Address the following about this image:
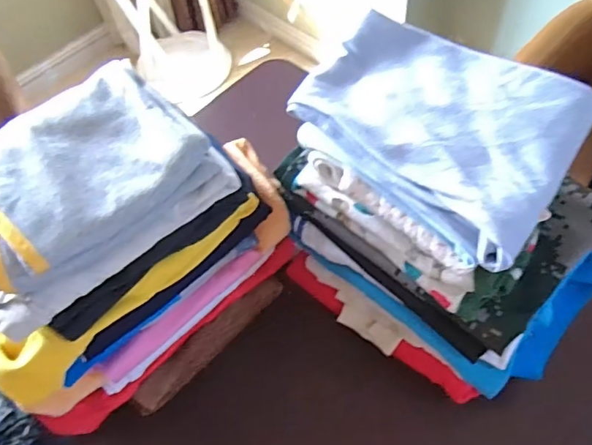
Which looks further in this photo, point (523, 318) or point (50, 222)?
point (523, 318)

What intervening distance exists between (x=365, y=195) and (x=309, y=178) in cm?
9.7

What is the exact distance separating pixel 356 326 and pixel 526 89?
1.122ft

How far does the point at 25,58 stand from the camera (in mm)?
2095

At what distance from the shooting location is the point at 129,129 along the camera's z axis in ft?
1.452

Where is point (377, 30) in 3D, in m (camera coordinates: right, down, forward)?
(0.076, -0.178, 0.461)

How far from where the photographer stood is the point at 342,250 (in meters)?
0.566

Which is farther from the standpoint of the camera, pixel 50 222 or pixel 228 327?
pixel 228 327

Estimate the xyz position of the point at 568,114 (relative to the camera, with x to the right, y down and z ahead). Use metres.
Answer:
(0.220, -0.087, 0.396)

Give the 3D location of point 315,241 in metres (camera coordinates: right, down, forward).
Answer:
(0.023, 0.023, 0.598)

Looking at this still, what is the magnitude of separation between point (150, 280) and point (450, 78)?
0.330 m

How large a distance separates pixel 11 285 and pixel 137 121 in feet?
0.555

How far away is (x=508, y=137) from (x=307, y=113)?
171 mm

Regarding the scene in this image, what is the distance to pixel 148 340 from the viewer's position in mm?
541

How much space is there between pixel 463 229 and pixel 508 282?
0.111 metres

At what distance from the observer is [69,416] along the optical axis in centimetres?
58.1

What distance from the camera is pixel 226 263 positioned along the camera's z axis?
549 millimetres

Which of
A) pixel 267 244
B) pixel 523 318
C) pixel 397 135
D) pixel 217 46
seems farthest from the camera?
pixel 217 46

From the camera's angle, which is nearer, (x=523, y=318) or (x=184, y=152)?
(x=184, y=152)

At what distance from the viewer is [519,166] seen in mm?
389

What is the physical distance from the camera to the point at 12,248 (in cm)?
36.7

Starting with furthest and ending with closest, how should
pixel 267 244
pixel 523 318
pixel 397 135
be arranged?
pixel 267 244, pixel 523 318, pixel 397 135

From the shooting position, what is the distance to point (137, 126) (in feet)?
1.454
